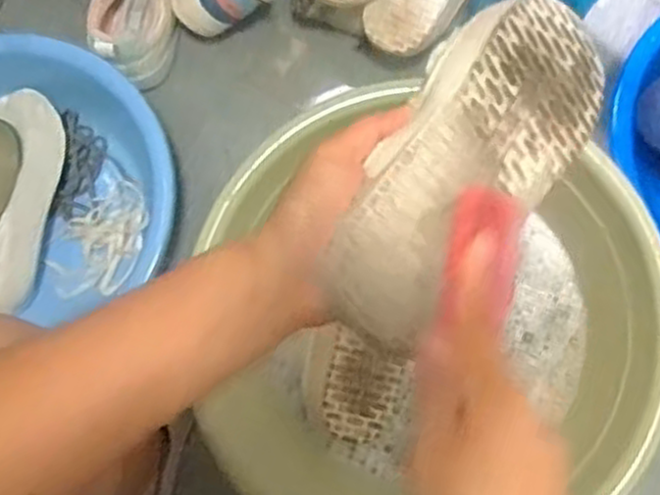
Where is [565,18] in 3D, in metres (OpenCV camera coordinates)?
(0.148, -0.143, 0.453)

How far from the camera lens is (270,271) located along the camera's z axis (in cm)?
36.1

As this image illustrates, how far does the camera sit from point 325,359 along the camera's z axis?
73.2 cm

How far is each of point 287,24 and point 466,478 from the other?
0.655 metres

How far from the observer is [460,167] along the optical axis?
0.385 meters

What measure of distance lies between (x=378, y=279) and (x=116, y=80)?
489 mm

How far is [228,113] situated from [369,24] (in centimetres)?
20.9

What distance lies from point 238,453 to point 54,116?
0.392 metres

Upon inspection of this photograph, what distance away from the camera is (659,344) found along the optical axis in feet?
2.026

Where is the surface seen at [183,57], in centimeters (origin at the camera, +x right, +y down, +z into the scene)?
(-15.8, -21.0, 83.2)

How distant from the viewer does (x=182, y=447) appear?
31.24 inches

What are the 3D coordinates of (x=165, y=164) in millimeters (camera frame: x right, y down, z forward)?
(-158, -84, 754)

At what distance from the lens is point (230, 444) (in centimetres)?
67.3

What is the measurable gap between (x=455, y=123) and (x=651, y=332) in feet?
1.119

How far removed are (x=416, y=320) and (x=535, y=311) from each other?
0.423m

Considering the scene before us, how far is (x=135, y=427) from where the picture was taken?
34.8 centimetres

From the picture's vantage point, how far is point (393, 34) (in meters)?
0.732

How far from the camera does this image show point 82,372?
1.110 feet
